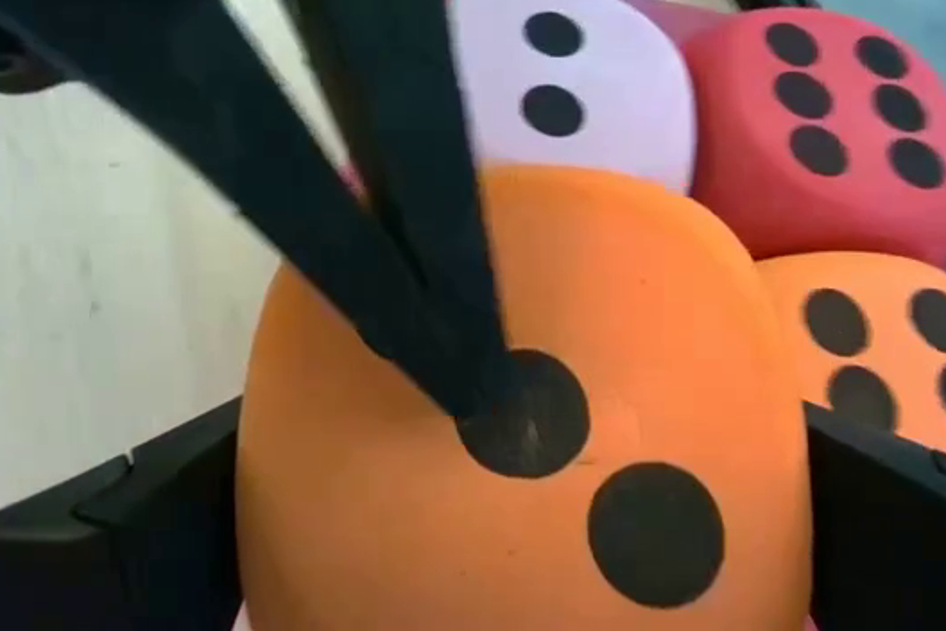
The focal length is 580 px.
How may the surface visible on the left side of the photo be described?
It is a pale, light-coloured surface that resembles wood.

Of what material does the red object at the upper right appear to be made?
It appears to be made of a soft, foam-like material.

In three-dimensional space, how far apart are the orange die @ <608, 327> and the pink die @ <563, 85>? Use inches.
3.6 in

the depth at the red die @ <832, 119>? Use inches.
6.3 in

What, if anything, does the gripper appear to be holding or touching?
The gripper appears to be holding a large orange die with black pips between its dark jaws.

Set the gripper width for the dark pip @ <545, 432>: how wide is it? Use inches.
0.6 in

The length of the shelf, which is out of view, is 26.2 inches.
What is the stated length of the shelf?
The stated length of the shelf is 26.2 inches.

